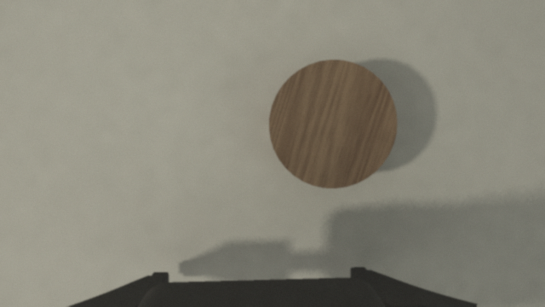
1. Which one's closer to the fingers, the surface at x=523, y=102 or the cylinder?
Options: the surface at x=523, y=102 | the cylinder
the cylinder
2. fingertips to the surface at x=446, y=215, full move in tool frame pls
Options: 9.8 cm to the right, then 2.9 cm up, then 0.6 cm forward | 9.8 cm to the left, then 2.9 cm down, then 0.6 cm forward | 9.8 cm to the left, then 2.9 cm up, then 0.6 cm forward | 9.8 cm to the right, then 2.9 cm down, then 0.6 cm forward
9.8 cm to the right, then 2.9 cm up, then 0.6 cm forward
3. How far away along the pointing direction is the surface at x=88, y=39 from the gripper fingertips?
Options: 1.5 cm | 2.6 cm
1.5 cm
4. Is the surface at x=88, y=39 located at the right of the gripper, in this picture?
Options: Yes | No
No
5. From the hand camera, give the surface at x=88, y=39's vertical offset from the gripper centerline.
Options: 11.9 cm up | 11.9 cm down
11.9 cm up
